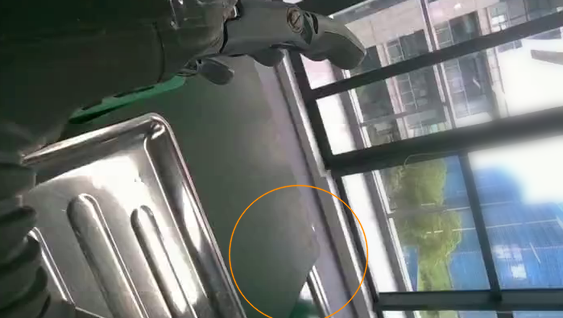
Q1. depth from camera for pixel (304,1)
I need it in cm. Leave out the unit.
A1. 212.9

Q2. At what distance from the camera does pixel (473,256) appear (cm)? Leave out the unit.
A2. 238.7

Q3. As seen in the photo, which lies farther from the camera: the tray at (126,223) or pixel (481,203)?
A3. pixel (481,203)

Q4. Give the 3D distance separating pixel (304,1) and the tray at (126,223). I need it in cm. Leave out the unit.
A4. 215.0

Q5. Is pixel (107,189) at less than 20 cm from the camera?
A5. No.

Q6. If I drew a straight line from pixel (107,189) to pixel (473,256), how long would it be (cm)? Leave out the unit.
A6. 265.0

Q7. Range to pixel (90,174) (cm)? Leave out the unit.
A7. 24.6

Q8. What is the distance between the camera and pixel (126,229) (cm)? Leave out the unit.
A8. 26.4

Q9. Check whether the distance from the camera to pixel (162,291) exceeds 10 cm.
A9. Yes.

